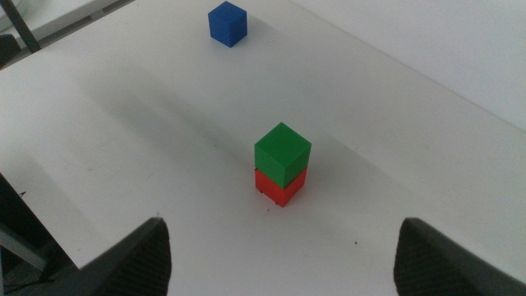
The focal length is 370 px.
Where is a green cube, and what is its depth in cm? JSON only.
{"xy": [282, 148], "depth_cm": 43.2}
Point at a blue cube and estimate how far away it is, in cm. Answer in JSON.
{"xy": [227, 16], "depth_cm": 64.5}
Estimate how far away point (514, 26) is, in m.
0.498
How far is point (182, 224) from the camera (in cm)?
49.6
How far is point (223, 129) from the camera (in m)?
0.581
